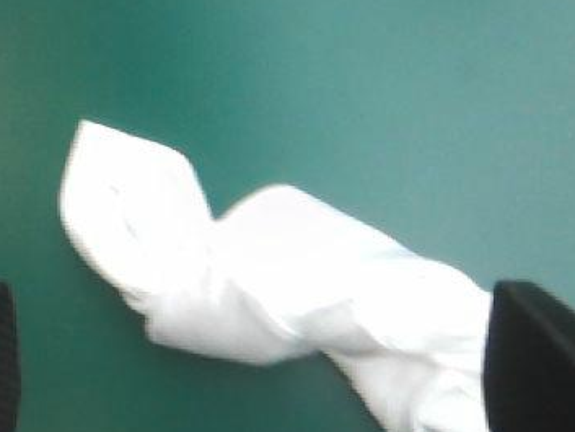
What is the Euclidean distance between the spot at (465,35) and the spot at (495,250) (centimeters)?
10.0 centimeters
What is the Euclidean distance between the spot at (132,308) and the spot at (362,62) (centimeters)?
15.1 centimeters
What is the Euclidean distance between the spot at (404,330) and the spot at (435,424) (centimeters)?
3.6 centimeters
How far is the spot at (132,308) from me, looking through this camera (centimeters)?
35.3 centimeters
